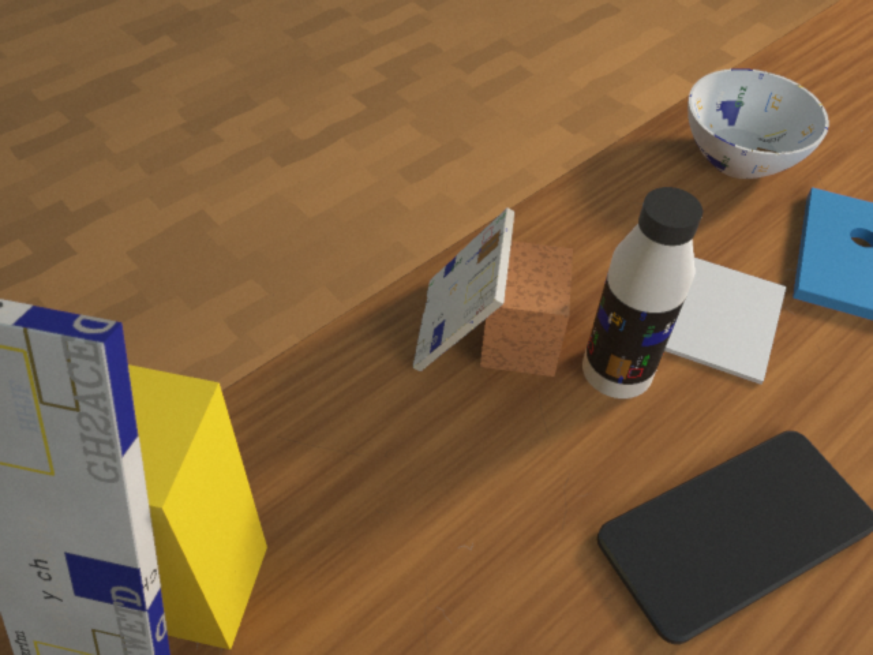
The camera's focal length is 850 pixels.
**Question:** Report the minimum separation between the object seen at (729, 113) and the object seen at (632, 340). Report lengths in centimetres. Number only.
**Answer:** 17

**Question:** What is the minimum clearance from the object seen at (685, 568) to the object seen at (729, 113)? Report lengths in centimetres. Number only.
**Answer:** 21

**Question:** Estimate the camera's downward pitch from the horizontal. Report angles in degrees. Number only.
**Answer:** 52

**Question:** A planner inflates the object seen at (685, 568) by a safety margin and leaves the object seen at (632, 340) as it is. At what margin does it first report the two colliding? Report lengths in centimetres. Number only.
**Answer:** 6

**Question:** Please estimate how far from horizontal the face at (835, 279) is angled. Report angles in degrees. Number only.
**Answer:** 0

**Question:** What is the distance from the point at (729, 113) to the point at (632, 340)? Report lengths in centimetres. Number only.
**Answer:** 29

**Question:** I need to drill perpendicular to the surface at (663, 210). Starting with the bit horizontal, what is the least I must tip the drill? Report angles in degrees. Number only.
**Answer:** 90

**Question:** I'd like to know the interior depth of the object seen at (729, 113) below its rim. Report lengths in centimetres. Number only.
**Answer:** 4

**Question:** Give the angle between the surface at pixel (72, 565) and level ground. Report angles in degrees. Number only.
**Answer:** 73

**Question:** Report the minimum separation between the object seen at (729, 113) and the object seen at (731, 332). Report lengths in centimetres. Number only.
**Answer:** 8

